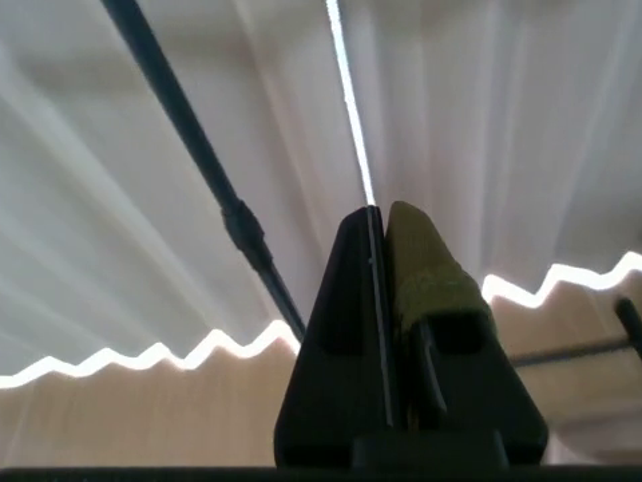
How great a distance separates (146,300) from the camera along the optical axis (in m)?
1.08

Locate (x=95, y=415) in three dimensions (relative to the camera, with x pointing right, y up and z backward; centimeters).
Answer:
(-62.6, -48.5, -125.7)

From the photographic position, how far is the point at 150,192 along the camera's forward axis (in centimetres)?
75.3

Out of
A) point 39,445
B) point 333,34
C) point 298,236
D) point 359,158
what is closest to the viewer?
point 333,34

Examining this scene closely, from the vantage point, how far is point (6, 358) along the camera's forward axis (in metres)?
1.29

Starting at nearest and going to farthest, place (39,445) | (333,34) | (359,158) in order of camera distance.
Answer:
(333,34) → (359,158) → (39,445)

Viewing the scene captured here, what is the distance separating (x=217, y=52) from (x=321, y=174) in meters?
0.27

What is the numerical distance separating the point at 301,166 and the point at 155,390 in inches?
33.20

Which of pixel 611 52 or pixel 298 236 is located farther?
pixel 298 236

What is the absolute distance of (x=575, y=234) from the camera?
0.97 meters

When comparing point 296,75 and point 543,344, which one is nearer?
point 296,75

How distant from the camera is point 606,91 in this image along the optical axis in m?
0.64

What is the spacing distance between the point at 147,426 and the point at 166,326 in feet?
0.92

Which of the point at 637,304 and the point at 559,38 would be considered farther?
the point at 637,304

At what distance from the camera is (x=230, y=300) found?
1.07 metres

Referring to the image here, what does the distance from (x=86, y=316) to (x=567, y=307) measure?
3.985 ft

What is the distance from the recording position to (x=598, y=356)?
1.02 meters

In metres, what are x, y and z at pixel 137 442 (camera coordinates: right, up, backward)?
(-0.484, -0.530, -1.186)

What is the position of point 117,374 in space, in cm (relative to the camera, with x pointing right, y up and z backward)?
(-59.2, -38.6, -131.3)

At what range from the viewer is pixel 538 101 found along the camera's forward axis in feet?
2.17

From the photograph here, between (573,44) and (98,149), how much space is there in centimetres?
69.3

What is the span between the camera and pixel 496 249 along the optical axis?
3.209ft

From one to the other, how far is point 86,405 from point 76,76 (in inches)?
40.60
